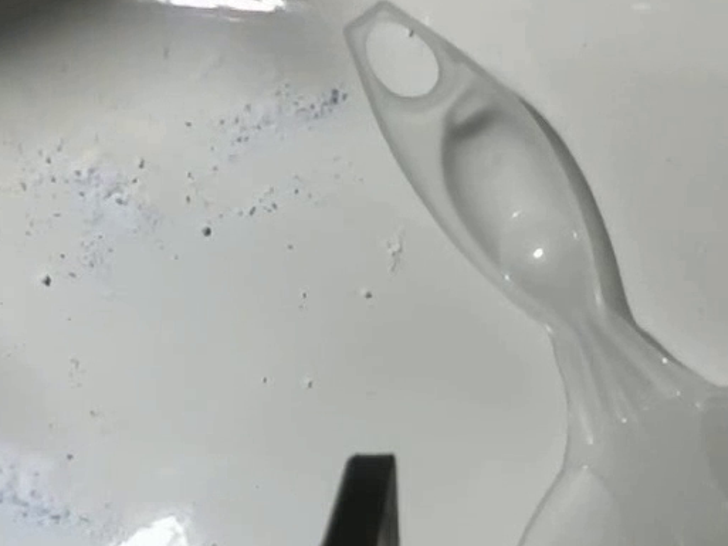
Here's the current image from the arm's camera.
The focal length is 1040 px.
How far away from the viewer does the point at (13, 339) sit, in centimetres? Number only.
33.5
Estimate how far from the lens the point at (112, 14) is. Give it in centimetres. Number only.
30.7
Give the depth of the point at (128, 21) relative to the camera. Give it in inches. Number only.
12.1
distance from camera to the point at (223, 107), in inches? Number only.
11.8
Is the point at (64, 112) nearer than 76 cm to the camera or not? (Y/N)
Y
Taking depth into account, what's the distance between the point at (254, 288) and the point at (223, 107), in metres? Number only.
0.051
